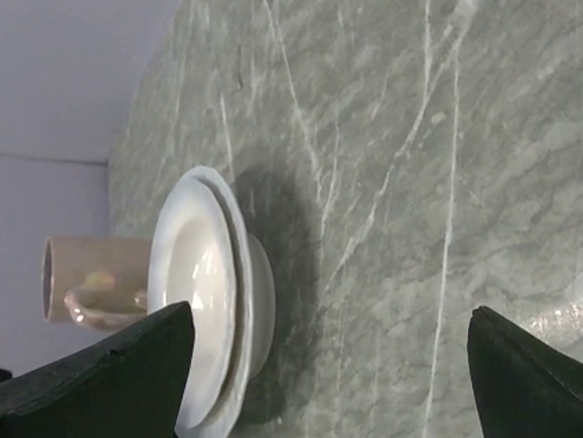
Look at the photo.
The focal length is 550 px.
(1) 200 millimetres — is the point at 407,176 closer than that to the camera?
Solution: nope
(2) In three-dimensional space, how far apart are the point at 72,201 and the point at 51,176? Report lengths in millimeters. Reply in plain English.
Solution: Roughly 51 millimetres in a straight line.
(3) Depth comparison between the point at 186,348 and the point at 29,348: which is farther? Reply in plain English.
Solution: The point at 29,348, by depth.
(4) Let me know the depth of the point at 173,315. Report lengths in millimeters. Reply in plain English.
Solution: 137 millimetres.
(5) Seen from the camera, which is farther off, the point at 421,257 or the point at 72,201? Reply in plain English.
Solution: The point at 72,201 is the farther one.
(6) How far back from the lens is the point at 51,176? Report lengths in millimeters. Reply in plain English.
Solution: I'd say 916 millimetres.
